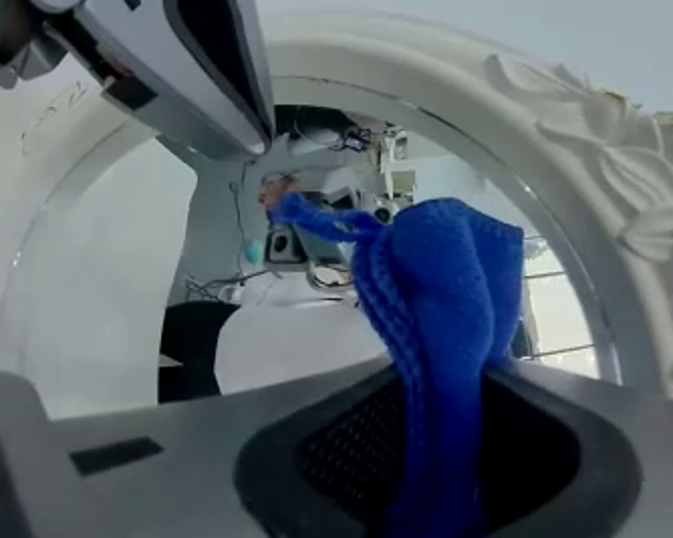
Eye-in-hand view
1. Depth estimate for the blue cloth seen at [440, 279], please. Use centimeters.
The distance between the lens and the blue cloth seen at [440, 279] is 8.9 cm.
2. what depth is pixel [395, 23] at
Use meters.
The depth of pixel [395, 23] is 0.149 m.
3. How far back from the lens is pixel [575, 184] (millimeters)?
Pixel [575, 184] lies at roughly 90 mm from the camera.
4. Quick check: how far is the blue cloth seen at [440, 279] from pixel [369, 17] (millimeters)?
A straight line from the blue cloth seen at [440, 279] to pixel [369, 17] would be 181 mm long.
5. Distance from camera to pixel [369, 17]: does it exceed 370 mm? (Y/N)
N.
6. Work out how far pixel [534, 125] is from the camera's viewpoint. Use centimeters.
The estimated depth of pixel [534, 125] from the camera is 9.9 cm.
